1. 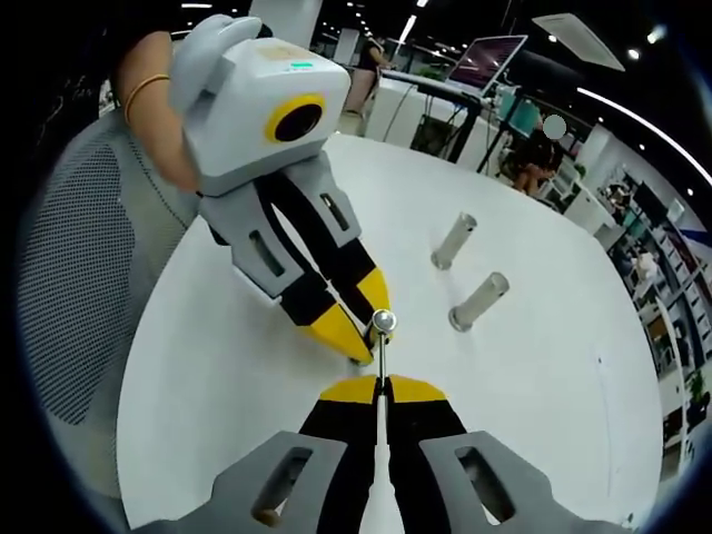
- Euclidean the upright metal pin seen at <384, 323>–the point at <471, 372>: 12 cm.
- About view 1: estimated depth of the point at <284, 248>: 11 cm.
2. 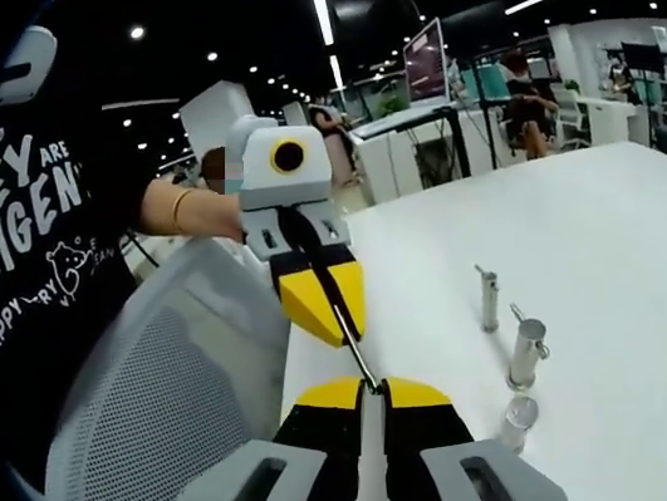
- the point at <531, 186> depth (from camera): 41 cm.
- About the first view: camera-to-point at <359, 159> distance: 37 cm.
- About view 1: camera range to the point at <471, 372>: 18 cm.
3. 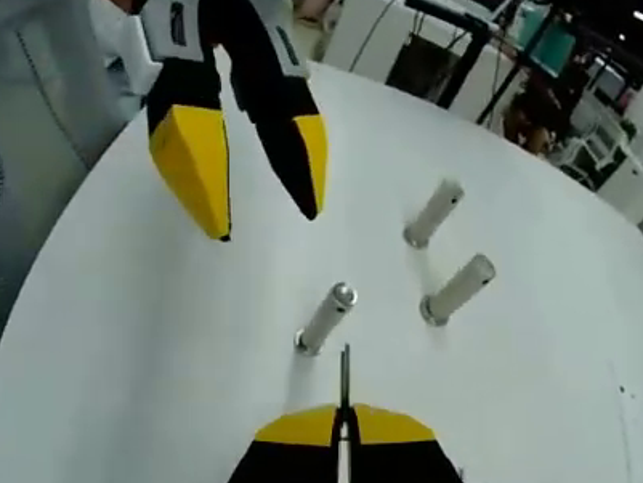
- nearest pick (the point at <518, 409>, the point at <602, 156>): The point at <518, 409>.
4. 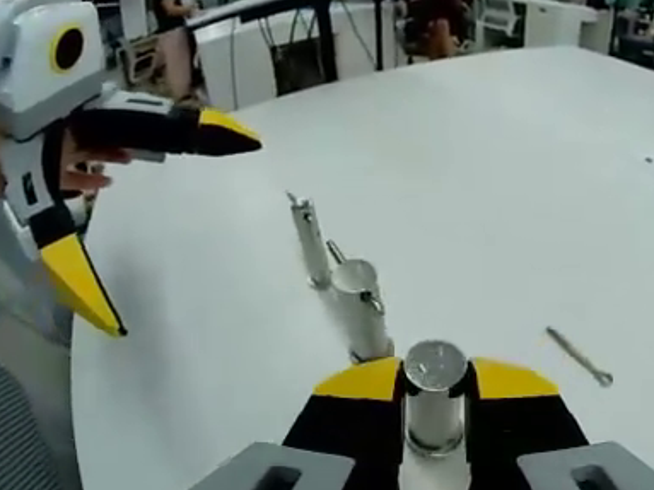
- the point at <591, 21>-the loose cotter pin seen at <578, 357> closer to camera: The loose cotter pin seen at <578, 357>.
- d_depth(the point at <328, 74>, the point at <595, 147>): 51 cm.
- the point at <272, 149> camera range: 42 cm.
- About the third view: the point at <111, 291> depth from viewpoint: 18 cm.
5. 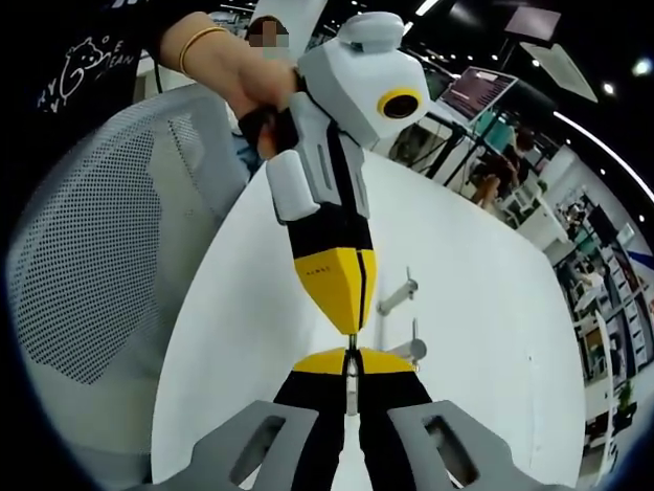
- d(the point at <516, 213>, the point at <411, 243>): 374 cm.
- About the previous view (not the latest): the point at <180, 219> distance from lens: 33 cm.
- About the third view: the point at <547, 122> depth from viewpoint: 169 cm.
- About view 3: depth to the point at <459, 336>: 24 cm.
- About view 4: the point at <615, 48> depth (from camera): 249 cm.
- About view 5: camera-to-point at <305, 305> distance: 23 cm.
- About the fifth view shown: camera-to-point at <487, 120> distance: 120 cm.
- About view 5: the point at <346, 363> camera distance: 9 cm.
